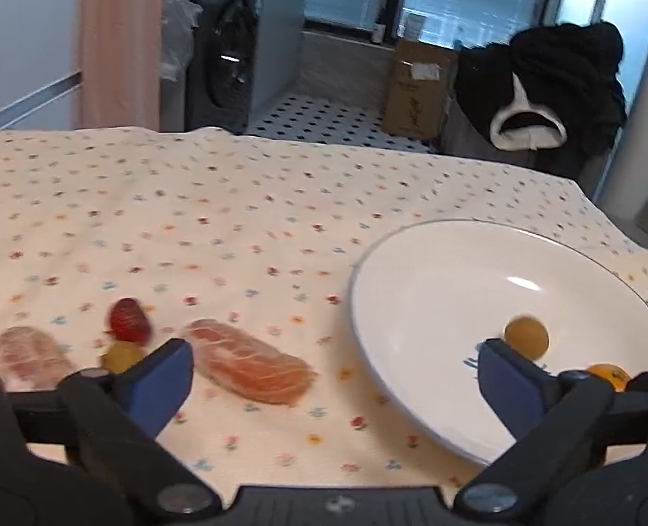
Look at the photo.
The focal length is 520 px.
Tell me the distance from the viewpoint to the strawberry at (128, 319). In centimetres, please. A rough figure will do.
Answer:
It's 26 centimetres away.
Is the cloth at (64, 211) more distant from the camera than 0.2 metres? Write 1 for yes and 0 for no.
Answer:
1
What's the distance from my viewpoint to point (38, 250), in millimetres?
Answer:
314 millimetres.
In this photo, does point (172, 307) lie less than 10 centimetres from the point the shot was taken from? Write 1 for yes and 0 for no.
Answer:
0
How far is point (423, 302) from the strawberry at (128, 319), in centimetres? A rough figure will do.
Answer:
Around 17 centimetres, point to point.
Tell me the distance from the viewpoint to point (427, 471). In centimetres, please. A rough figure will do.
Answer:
Point (427, 471) sits about 23 centimetres away.
